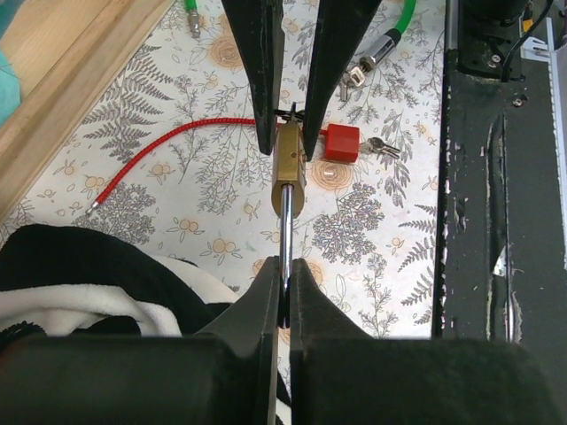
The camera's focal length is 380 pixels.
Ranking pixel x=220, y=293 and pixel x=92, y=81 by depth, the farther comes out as pixel x=92, y=81.
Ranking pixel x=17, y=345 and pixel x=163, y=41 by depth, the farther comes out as pixel x=163, y=41.
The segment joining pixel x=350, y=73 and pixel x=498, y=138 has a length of 17.0 cm.
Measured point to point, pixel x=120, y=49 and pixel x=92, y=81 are 4.5 cm apart.
